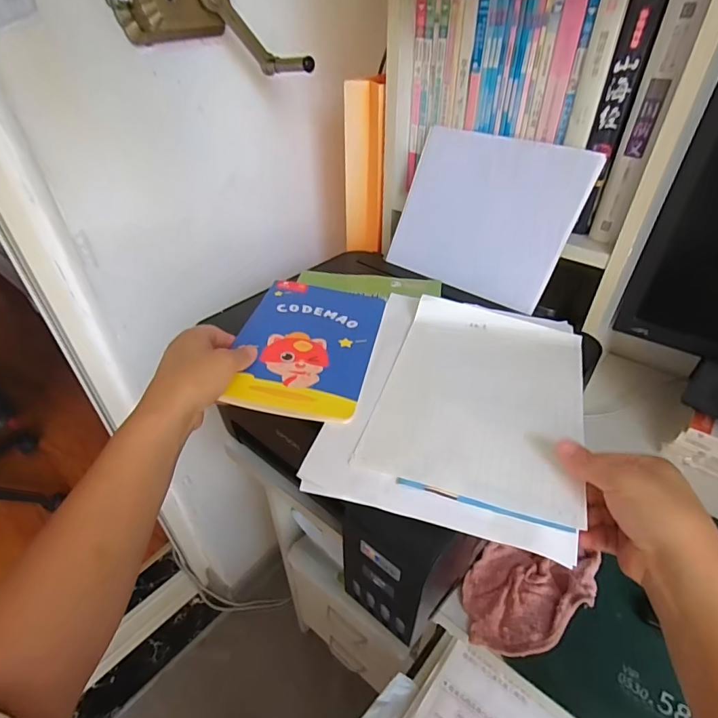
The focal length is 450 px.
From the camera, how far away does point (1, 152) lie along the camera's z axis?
541 millimetres

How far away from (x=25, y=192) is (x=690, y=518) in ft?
2.43

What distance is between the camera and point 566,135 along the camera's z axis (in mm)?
520

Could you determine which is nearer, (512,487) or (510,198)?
(512,487)

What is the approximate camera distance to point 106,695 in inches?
37.31

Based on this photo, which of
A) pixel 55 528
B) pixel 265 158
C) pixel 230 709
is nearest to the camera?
pixel 55 528

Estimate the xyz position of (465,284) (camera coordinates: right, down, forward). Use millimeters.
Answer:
(137, -92, 595)

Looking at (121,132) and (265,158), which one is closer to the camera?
(121,132)

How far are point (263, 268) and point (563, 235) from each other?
0.51 meters

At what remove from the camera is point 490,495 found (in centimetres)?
33.1

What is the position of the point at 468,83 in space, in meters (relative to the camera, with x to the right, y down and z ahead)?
(0.127, -0.318, 0.571)

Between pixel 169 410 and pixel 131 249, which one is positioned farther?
pixel 131 249

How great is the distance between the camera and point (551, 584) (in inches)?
17.09

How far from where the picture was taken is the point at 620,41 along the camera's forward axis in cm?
46.1

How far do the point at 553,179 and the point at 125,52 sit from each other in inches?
19.61

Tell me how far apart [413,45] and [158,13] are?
28.9cm

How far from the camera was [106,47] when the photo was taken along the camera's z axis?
20.67 inches

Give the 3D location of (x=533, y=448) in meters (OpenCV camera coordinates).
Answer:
(0.146, 0.076, 0.368)

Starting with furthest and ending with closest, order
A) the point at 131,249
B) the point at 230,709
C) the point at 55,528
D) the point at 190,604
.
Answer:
the point at 190,604 → the point at 230,709 → the point at 131,249 → the point at 55,528

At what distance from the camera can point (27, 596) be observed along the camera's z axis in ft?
0.85

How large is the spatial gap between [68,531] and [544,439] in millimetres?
370

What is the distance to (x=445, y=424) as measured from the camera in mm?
387

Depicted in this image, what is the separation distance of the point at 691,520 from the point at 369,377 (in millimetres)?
268
